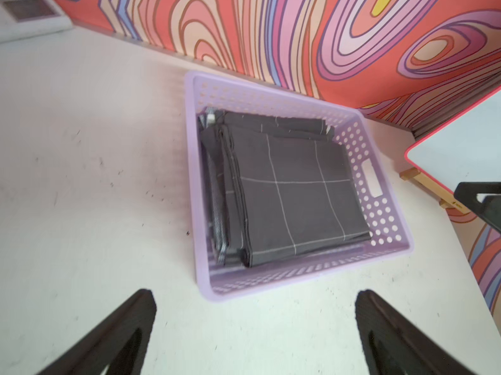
(1) Left or right: where is the basket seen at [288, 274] relative to the jaws? Return JSON.
Solution: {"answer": "right"}
(2) Is the white remote control on the gripper's right or left side? Return JSON.
Solution: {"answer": "left"}
(3) From the hand camera, give the white remote control's vertical offset from the gripper centerline. Give it in centimeters. Return JSON. Use signs: + is down.
Solution: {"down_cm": -13.6}
(4) Question for the scene: gripper goes 10 centimetres ahead in its facing direction — is the white remote control still beyond it? Return JSON.
Solution: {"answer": true}
